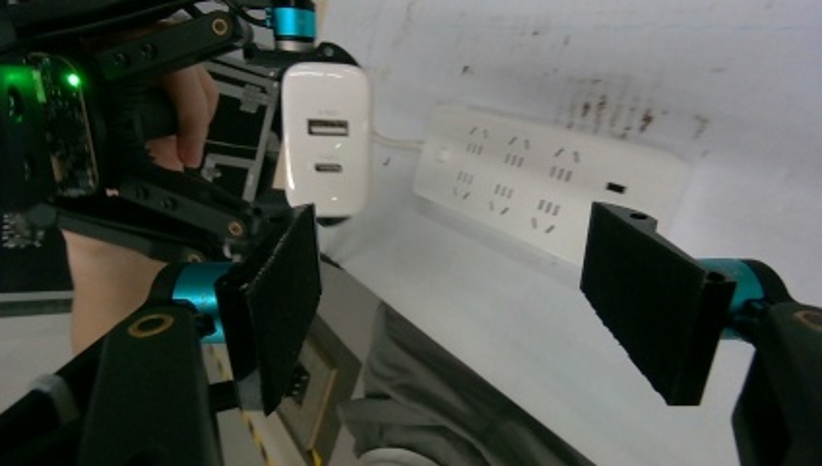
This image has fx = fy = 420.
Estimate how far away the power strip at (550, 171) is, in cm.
30.6
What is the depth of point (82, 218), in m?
0.158
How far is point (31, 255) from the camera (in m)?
2.018
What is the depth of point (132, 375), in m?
0.054
